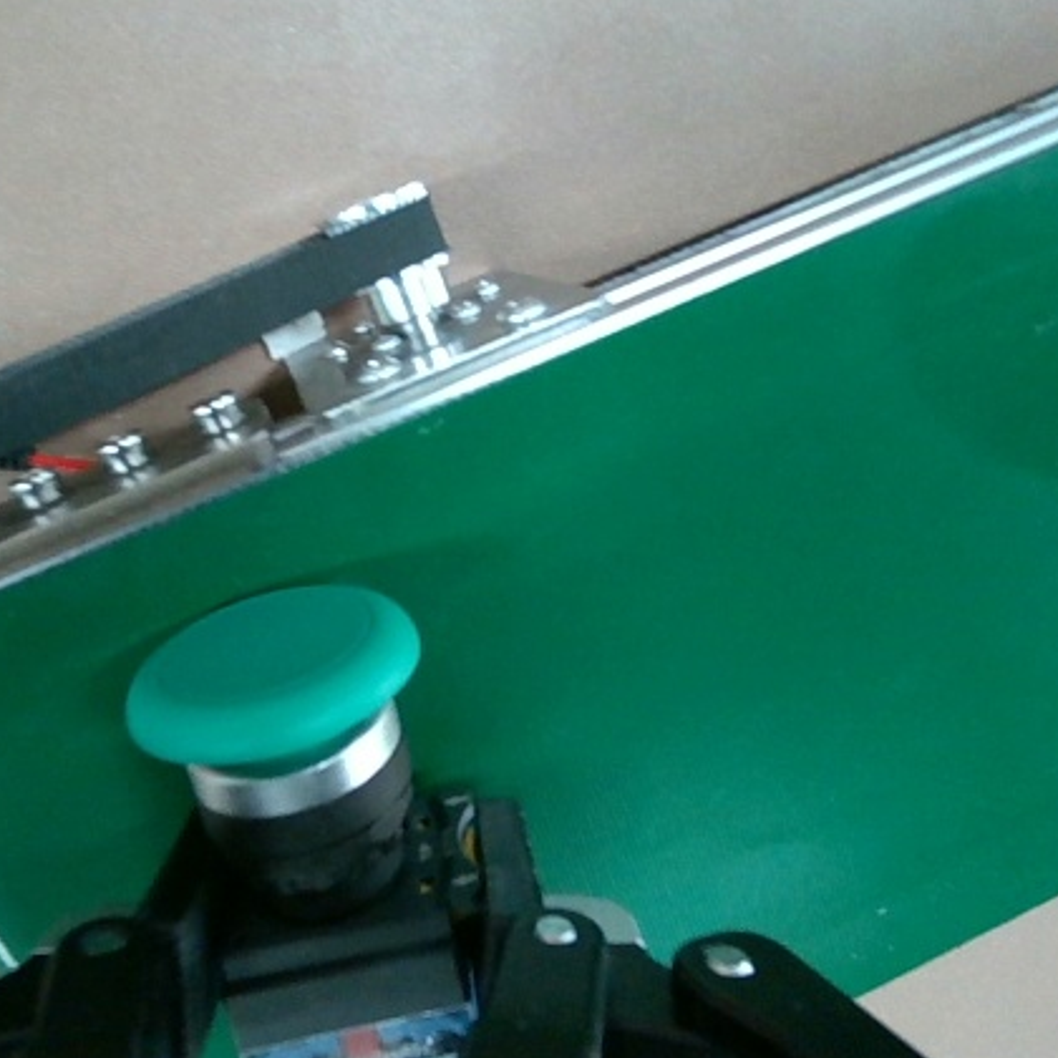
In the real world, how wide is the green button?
4 centimeters
